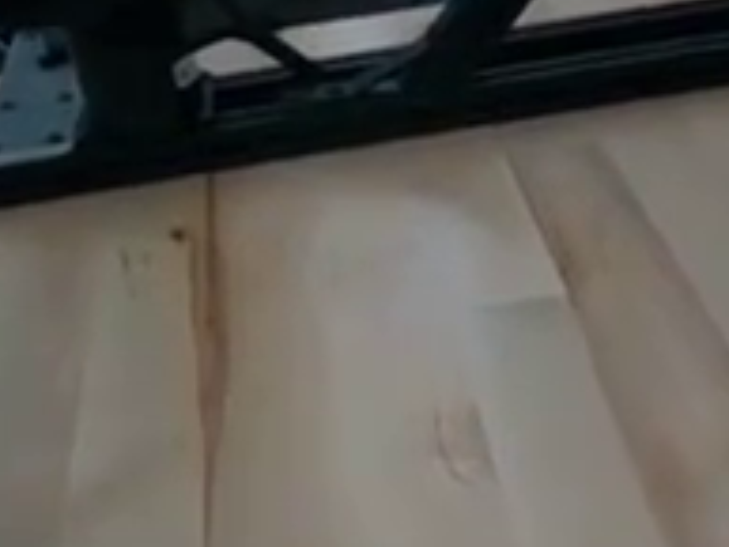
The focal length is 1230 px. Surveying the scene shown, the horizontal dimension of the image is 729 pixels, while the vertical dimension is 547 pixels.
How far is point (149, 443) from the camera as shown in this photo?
0.423 meters

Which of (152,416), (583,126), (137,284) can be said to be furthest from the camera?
(583,126)

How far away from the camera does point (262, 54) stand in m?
0.681

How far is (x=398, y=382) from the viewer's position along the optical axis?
0.431 meters

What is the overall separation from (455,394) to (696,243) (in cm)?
13.0

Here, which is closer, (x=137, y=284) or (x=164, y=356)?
(x=164, y=356)

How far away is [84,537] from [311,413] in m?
0.087

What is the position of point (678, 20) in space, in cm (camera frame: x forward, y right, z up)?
(64.1, 16.3, 12.9)

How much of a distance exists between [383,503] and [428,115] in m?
0.274

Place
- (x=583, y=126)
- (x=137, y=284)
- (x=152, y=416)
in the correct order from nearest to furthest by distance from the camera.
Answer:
1. (x=152, y=416)
2. (x=137, y=284)
3. (x=583, y=126)

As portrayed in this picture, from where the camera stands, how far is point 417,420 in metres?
0.411

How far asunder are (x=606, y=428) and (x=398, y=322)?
0.344 feet

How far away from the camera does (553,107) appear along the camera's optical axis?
1.995ft

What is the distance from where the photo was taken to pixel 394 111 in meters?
0.606

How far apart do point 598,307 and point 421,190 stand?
0.132m

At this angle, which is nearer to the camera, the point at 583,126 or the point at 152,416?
the point at 152,416

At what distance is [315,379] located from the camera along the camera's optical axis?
44.2 centimetres

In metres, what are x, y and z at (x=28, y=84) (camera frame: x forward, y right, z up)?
(0.677, -0.174, 0.096)

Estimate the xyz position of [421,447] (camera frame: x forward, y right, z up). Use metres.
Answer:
(0.398, 0.019, -0.057)

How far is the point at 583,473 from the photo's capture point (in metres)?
0.374

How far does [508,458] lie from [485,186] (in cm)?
19.4

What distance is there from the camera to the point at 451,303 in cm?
47.2
